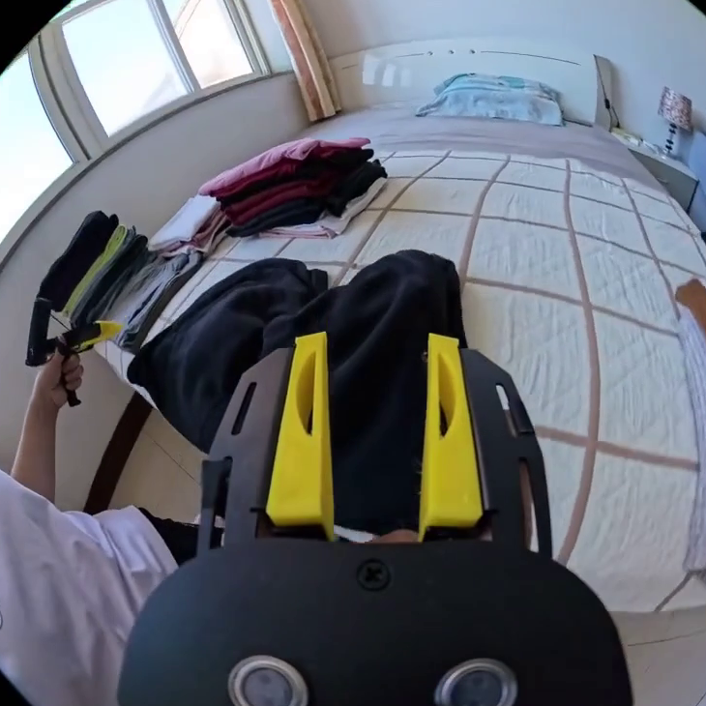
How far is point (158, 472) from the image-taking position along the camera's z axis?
4.607 feet

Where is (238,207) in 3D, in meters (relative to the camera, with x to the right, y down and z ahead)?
(-0.340, -0.424, 0.699)

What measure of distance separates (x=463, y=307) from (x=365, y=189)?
0.511 meters

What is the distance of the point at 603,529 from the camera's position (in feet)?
0.605

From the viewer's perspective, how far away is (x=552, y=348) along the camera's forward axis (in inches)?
13.19

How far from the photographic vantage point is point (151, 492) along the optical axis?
134.0 cm

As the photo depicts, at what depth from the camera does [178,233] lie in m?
0.821

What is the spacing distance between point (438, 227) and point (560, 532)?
62.7cm

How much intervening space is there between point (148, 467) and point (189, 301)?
150.2 centimetres

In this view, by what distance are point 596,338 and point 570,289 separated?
11.5 centimetres

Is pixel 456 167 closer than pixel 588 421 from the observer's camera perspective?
No

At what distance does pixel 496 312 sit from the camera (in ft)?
1.315

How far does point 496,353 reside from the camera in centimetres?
35.9

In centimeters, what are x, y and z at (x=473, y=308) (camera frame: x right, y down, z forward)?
(19.8, -7.7, 41.9)

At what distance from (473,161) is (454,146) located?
0.251 m

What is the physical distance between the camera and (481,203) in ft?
2.004

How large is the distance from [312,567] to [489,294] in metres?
0.477

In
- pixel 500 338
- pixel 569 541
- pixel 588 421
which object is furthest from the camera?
pixel 500 338

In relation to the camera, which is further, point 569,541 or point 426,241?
point 426,241

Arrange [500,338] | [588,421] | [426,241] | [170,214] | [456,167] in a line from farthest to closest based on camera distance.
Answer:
[170,214] > [456,167] > [426,241] > [500,338] > [588,421]

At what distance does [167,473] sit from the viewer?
4.525ft

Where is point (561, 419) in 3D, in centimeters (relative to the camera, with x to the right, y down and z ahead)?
(26.9, 8.3, 27.7)
